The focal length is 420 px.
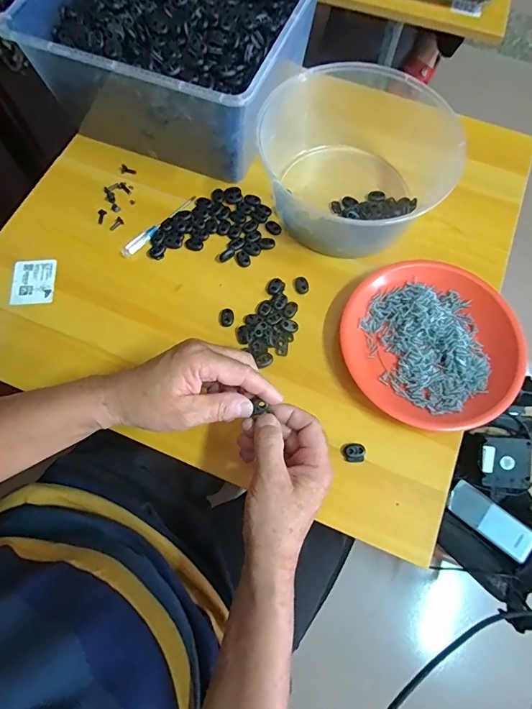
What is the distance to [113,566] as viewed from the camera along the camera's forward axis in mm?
367

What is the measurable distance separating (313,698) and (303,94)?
1071 millimetres

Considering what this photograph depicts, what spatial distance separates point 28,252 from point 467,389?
0.536 meters

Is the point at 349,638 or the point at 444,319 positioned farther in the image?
the point at 349,638

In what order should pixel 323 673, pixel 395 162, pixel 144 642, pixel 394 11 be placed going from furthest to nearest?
pixel 323 673
pixel 394 11
pixel 395 162
pixel 144 642

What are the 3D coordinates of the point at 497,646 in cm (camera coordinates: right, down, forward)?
(50.5, 63.8, 92.1)

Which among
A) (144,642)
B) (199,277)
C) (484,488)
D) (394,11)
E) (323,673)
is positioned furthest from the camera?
(323,673)

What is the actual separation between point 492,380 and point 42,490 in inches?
20.17

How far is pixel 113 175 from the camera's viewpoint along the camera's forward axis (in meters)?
0.562

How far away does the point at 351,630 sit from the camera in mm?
878

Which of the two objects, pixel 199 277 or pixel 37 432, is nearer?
pixel 37 432

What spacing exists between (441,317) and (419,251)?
10.7 centimetres

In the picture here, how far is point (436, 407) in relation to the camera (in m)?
0.449

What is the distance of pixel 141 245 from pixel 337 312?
255 mm

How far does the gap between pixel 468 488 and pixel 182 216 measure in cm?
58.1

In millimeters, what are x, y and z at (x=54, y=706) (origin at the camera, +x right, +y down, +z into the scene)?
(-117, 195, 234)

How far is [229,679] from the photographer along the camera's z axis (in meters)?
0.323

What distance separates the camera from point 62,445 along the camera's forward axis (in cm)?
36.0

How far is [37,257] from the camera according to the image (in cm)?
51.4

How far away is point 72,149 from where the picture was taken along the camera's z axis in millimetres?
577

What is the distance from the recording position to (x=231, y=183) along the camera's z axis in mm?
557

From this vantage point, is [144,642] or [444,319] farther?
[444,319]

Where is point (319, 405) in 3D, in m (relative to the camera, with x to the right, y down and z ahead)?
(0.059, 0.056, 0.462)
